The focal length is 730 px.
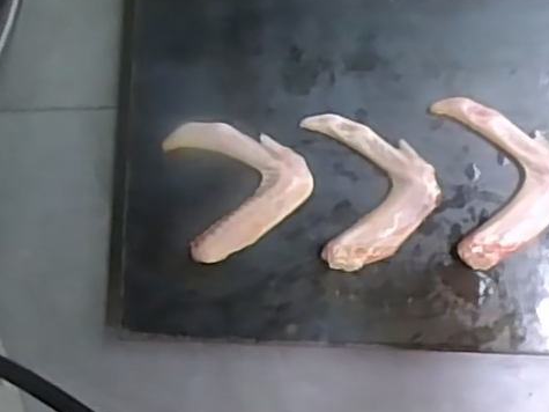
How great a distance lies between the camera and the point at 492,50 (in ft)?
1.811

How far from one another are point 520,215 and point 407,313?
10.6cm

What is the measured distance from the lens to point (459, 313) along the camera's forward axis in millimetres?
527

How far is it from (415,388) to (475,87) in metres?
0.238

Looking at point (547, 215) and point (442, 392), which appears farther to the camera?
point (442, 392)

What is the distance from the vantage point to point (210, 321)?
1.731 ft

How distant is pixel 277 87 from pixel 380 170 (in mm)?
99

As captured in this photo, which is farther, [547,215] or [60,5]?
[60,5]

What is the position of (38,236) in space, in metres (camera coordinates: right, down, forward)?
(-0.198, 0.026, 0.611)

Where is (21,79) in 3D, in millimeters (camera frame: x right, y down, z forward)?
(-215, -107, 616)

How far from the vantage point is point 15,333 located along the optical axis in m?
0.591

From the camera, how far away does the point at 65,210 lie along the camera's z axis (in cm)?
61.4

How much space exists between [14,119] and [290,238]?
26.4 cm

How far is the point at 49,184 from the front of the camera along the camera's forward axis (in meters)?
0.617

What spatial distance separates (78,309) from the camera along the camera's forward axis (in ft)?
1.950

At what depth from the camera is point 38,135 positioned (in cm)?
61.9

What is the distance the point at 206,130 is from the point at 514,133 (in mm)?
224

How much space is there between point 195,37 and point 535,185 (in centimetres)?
27.1

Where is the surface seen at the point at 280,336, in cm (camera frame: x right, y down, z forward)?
(0.4, 9.4, 53.0)

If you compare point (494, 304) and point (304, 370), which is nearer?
point (494, 304)

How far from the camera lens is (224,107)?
0.548 metres
